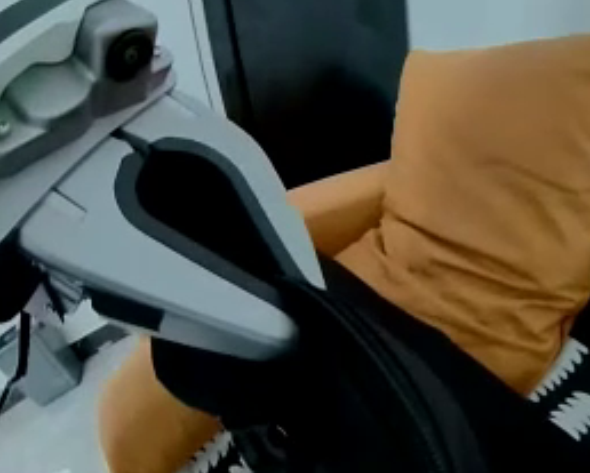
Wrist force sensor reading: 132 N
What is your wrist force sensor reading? 132 N
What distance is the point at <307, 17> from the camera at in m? 0.680
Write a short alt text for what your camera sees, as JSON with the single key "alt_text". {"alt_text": "A grey gripper beside a black fabric item on an orange seat with an orange cushion"}
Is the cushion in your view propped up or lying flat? Propped up
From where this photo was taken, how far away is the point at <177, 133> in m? 0.147
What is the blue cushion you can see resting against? The cushion is orange, not blue; it rests on an orange seat.
